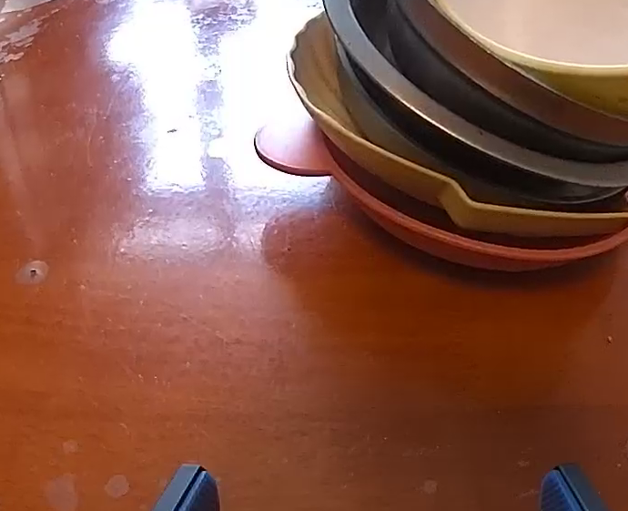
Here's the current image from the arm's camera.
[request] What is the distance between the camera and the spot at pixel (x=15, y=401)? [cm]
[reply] 15.4 centimeters.
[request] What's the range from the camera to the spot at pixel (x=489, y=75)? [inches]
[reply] 5.7 inches.
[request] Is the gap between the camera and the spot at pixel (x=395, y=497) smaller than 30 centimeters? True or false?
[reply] True.
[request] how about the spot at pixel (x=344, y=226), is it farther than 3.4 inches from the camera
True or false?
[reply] True.
